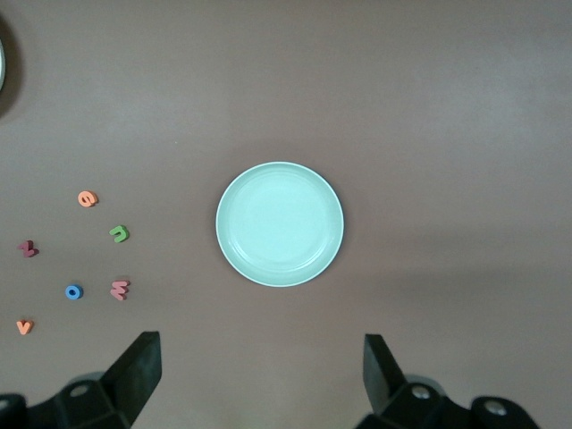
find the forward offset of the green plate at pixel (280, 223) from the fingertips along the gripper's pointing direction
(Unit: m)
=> 0.397
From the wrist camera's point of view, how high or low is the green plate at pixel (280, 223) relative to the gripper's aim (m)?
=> up 0.001
